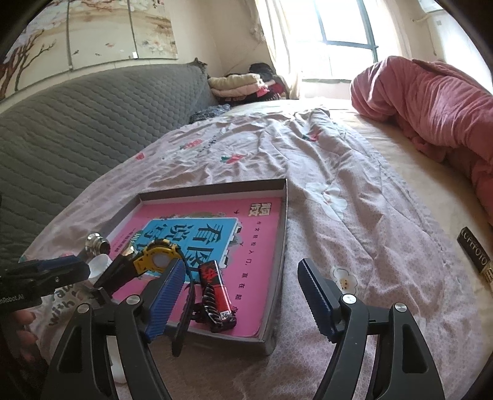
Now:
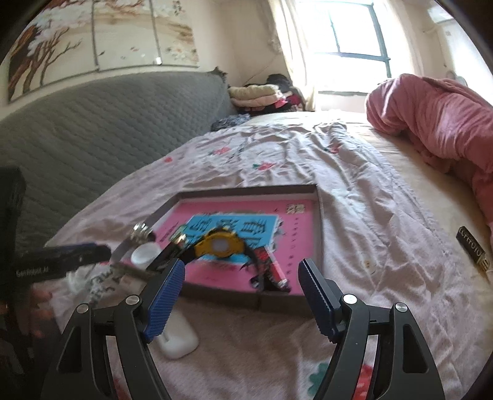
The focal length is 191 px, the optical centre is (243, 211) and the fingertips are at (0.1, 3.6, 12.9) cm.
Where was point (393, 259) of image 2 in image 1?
[380, 277]
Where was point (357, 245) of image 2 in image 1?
[332, 258]
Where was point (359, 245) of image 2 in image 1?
[335, 258]
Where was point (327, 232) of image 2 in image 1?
[294, 240]
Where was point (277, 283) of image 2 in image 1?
[218, 315]
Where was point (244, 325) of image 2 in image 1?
[182, 358]
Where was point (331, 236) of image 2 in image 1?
[299, 246]
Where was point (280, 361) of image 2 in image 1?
out of view
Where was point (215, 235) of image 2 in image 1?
[155, 249]
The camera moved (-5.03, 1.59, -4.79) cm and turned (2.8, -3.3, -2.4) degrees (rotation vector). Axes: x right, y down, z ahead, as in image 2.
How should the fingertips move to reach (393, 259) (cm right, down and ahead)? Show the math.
Same point in image 1: (380, 277)
Lens distortion: noticeable, but triangulation still works here
Corrected for the turn = (380, 277) rotated by (-2.8, 3.3, 2.4) degrees = (397, 297)
Disparity in y = 297 - 259 = 38 px
Pixels from centre = 297 - 211 = 86 px
Depth = (focal length · move down - pixels from centre · move ahead) / disparity = (191 · 1.59 - 86 · (-4.79)) / 38 = (303.69 - (-411.94)) / 38 = 715.63 / 38 = 18.8 cm
Right of the camera ≈ 20.0 cm
Down from the camera ≈ 6.4 cm
Offset = (right, down, depth) - fingertips = (20.0, 6.4, 18.8) - (0.1, 3.6, 12.9) = (19.9, 2.8, 5.9) cm
Between the fingers? no
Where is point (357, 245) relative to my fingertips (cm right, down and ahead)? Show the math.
Same point in image 1: (332, 258)
Lens distortion: noticeable, but triangulation still works here
Corrected for the turn = (332, 258) rotated by (-2.8, 3.3, 2.4) degrees = (345, 274)
Disparity in y = 274 - 245 = 29 px
Pixels from centre = 274 - 211 = 63 px
Depth = (focal length · move down - pixels from centre · move ahead) / disparity = (191 · 1.59 - 63 · (-4.79)) / 29 = (303.69 - (-301.77)) / 29 = 605.46 / 29 = 20.9 cm
Right of the camera ≈ 14.6 cm
Down from the camera ≈ 4.3 cm
Offset = (right, down, depth) - fingertips = (14.6, 4.3, 20.9) - (0.1, 3.6, 12.9) = (14.5, 0.7, 8.0) cm
Between the fingers? no
